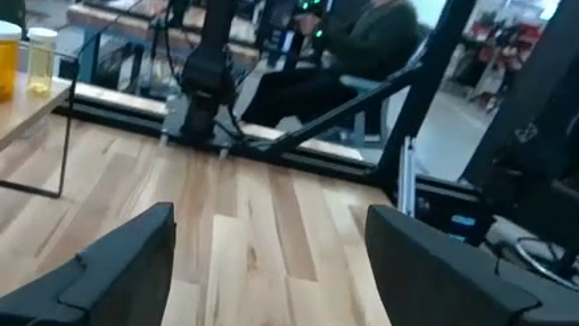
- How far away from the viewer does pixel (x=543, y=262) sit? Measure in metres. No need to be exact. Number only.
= 2.6
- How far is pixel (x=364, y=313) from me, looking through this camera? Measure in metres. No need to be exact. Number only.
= 0.5
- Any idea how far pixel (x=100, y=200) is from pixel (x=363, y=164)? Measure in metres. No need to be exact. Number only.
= 0.5
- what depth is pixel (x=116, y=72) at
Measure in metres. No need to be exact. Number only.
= 2.1
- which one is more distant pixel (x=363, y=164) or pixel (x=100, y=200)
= pixel (x=363, y=164)
